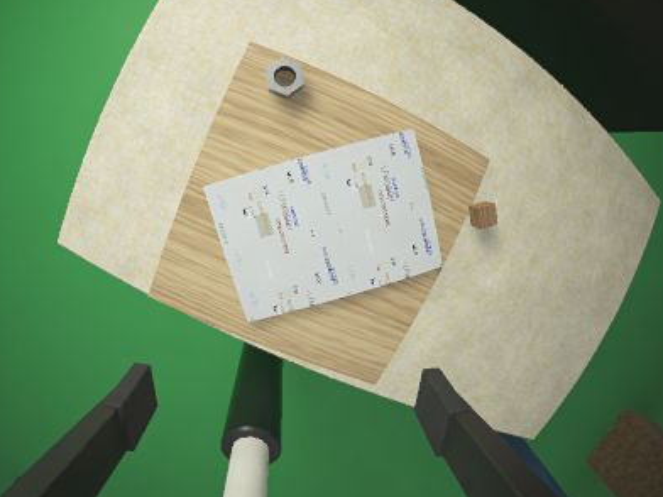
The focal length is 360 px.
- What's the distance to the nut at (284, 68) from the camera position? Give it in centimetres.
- 35.4 centimetres.
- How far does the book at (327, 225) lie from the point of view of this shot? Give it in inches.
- 15.8 inches.
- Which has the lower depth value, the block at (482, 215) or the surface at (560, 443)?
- The block at (482, 215).
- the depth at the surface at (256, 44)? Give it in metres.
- 0.352 metres.
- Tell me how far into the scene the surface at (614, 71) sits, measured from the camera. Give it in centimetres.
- 47.4 centimetres.
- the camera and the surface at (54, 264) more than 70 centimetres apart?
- Yes.
